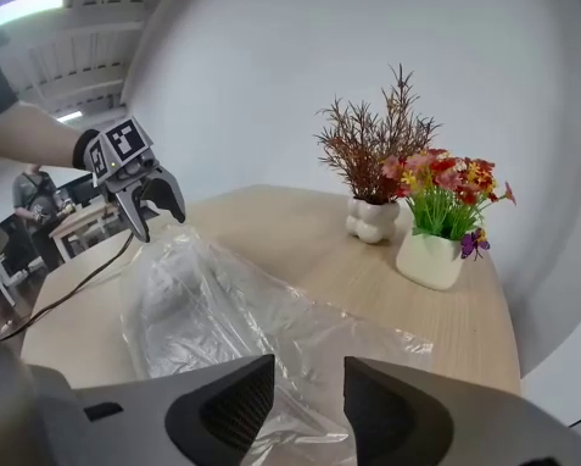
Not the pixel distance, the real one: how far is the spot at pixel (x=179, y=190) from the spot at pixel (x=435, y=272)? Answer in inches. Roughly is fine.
18 inches

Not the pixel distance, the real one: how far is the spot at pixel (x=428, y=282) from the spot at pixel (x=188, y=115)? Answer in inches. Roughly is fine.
67 inches

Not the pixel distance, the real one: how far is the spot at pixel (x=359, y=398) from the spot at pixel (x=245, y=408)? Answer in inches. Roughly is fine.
2 inches

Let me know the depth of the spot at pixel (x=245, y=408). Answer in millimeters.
57 millimeters

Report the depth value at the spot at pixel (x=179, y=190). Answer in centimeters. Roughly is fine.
34 centimeters

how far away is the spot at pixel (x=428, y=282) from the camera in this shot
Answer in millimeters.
216 millimeters

